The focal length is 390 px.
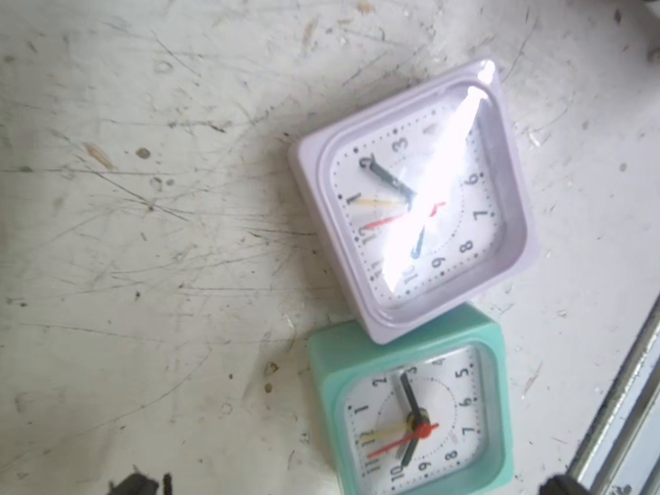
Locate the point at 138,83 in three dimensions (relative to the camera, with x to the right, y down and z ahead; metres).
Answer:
(-0.055, -0.044, 0.119)

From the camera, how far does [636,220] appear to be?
6.11 inches

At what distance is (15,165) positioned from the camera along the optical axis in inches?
4.60

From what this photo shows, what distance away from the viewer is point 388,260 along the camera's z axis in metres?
0.12

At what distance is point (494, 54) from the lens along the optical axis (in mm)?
136

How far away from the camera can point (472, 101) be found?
0.380 ft

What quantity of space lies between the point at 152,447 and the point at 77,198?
0.263 ft

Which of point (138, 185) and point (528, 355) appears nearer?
point (138, 185)

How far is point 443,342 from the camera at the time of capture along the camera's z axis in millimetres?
119

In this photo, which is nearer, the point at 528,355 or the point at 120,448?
the point at 120,448

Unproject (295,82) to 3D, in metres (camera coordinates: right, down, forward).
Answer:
(-0.010, -0.048, 0.127)

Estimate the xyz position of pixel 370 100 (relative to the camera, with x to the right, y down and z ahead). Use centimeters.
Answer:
(1.4, -4.5, 13.1)

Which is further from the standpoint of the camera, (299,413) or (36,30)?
(299,413)

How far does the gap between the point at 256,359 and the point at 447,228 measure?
0.251ft

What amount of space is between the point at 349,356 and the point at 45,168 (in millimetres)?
101

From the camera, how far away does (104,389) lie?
12.9cm

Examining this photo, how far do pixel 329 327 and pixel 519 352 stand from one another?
81 millimetres

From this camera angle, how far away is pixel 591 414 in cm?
16.6

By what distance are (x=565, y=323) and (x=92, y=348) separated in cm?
17.6

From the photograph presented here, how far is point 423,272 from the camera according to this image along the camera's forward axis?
0.12 metres

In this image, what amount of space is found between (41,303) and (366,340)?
9.9 cm
